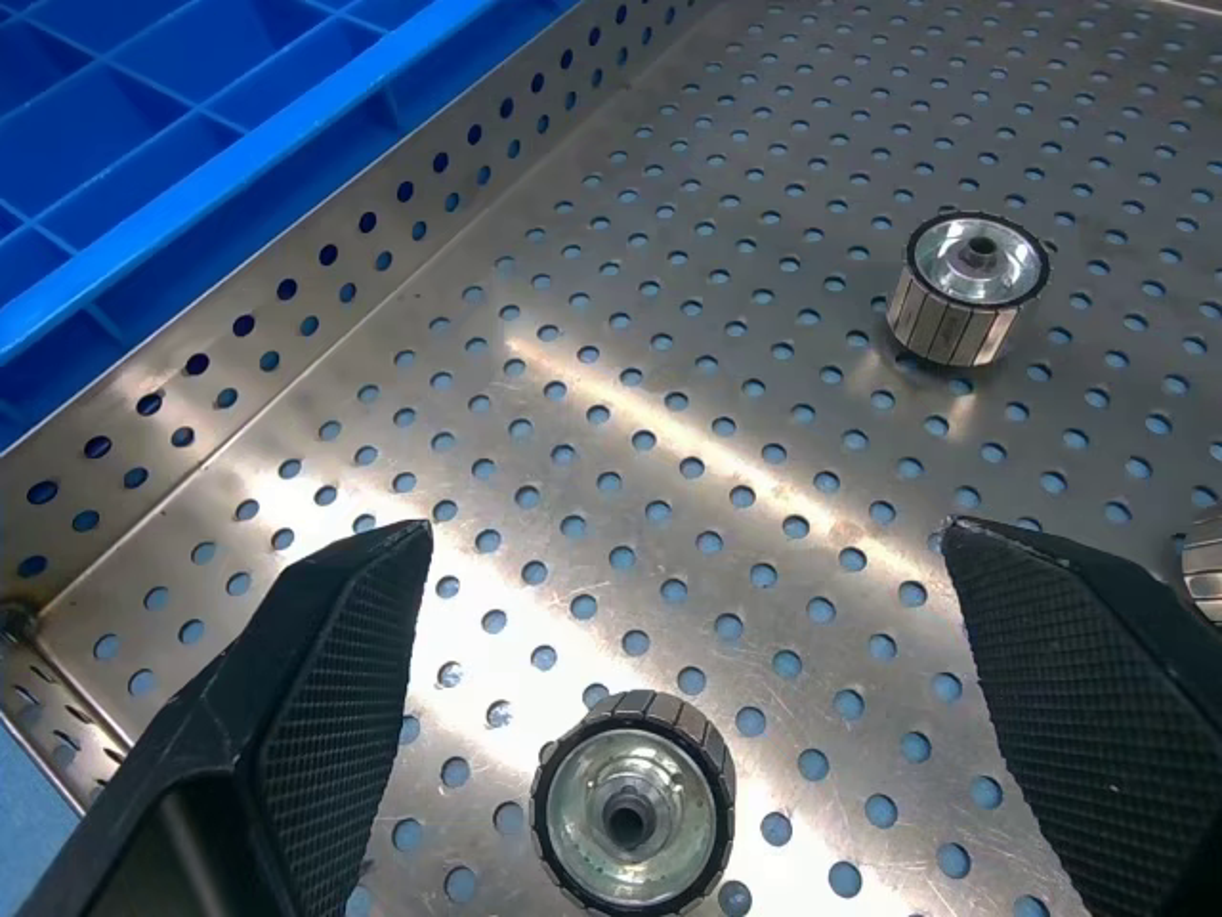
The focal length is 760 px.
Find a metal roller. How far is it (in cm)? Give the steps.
Location: (974, 266)
Endpoints: (943, 363), (992, 216)
Size in pixels = √((992 - 943)² + (363 - 216)²) = 155 px
True size ≈ 4.3 cm
Distance from the camera = focal length × true size / size in pixels = 760 × 4.3 / 155 = 21.1 cm
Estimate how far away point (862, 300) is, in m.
0.234
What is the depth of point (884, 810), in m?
0.163
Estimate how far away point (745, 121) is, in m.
0.279
